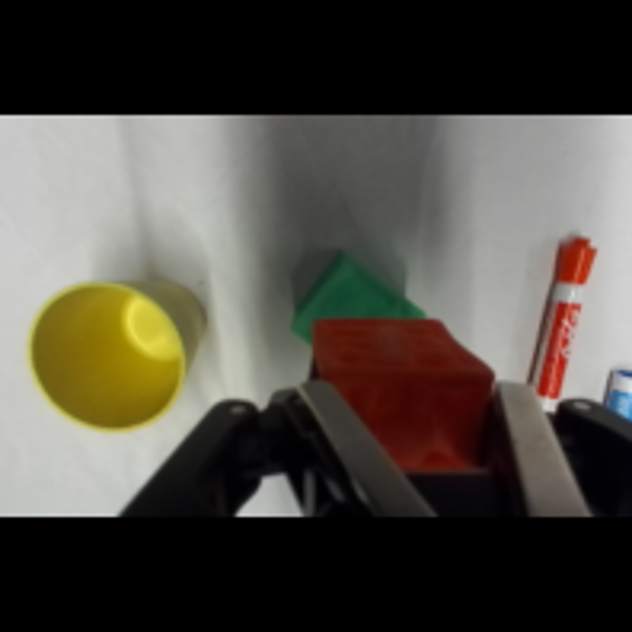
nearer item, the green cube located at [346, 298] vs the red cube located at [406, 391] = the red cube
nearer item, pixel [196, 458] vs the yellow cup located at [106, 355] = pixel [196, 458]
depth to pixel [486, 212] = 261 millimeters
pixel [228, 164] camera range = 252 millimeters
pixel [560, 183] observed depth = 258 millimeters
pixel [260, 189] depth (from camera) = 255 millimeters
